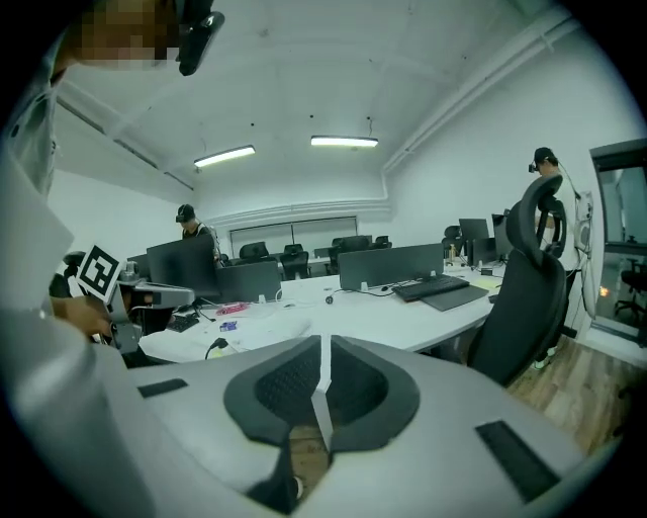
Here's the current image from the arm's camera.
the surface at column 402, row 172 camera distance	3.04 m.
which nearer the surface at column 324, row 119 vs the surface at column 374, row 209	The surface at column 324, row 119.
the surface at column 313, row 270 camera distance	3.59 m.
